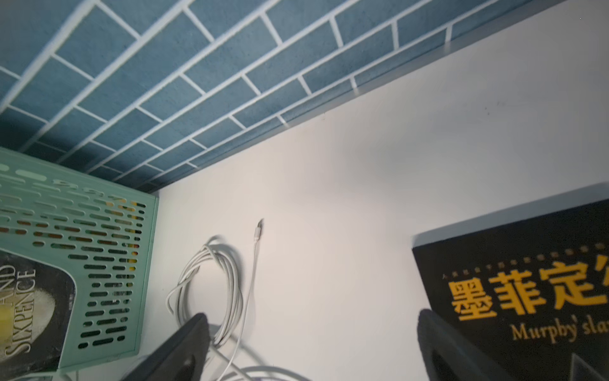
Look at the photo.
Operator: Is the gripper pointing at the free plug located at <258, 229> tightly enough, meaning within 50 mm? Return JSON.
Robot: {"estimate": false}
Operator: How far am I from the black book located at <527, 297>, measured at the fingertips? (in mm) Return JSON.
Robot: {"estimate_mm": 184}
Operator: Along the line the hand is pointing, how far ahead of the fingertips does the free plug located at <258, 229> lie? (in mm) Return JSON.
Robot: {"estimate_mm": 190}
